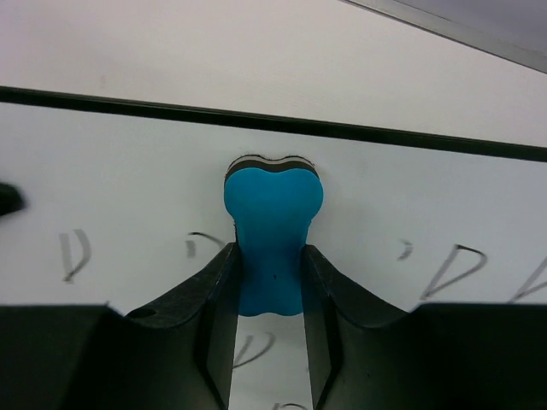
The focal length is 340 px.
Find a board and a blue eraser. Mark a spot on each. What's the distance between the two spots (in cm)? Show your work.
Board: pixel (128, 154), depth ≈ 14.0 cm
Blue eraser: pixel (272, 213), depth ≈ 13.3 cm
Difference across the image ≈ 6.5 cm
Depth difference = 14.0 − 13.3 = 0.7 cm
Straight-line distance = √(difference across the image² + depth difference²) = √(6.5² + 0.7²) = 6.5 cm
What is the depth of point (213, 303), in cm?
8.2
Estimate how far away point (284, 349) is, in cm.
19.9
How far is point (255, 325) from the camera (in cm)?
18.7
